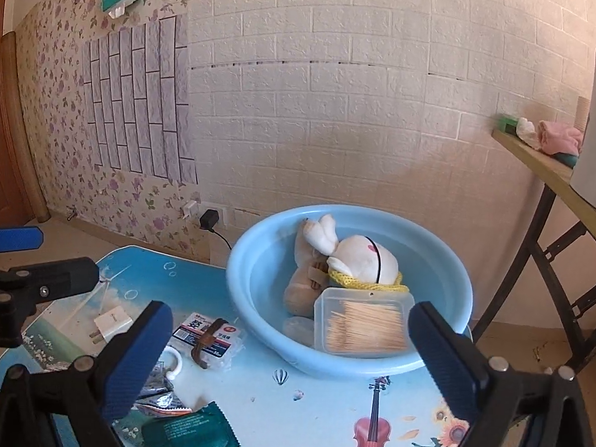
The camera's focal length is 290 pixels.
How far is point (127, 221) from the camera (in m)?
1.228
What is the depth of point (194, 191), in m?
0.981
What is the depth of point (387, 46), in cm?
56.6
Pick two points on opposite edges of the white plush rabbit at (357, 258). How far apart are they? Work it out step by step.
Actual size ≈ 11.8 cm
Edge pixels: (303, 226), (395, 280)
Apparent size = √((395 − 303)² + (280 − 226)²) = 107 px
